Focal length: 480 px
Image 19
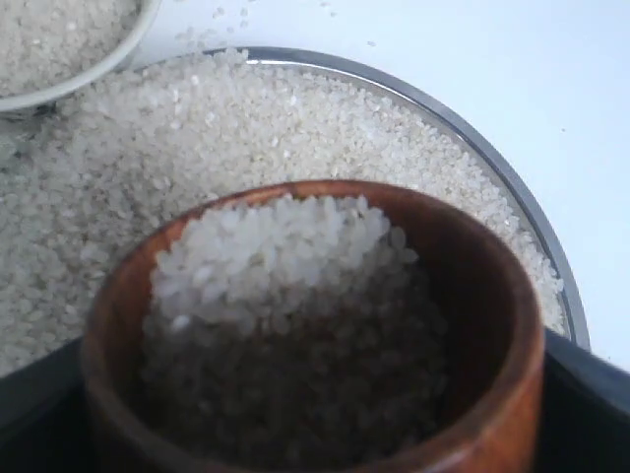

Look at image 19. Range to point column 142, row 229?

around 6.7 inches

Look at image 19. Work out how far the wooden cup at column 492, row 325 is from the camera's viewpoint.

around 3.6 inches

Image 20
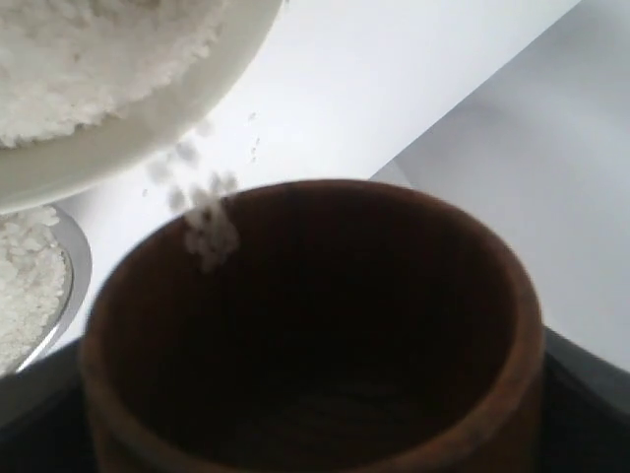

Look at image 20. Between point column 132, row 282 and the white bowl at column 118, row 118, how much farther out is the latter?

around 2.1 inches

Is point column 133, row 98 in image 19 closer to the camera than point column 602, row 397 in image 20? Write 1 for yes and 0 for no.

0

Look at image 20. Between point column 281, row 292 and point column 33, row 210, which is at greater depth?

point column 33, row 210

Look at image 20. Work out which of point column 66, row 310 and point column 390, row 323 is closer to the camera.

point column 390, row 323

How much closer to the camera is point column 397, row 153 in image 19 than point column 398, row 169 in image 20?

13.6 inches

